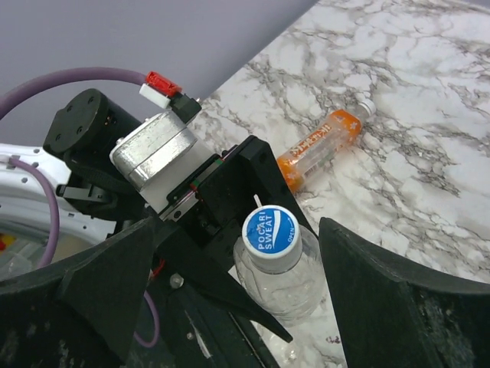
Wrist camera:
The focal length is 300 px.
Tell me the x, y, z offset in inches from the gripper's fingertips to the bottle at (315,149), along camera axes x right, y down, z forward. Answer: (4.9, -3.2, 14.5)
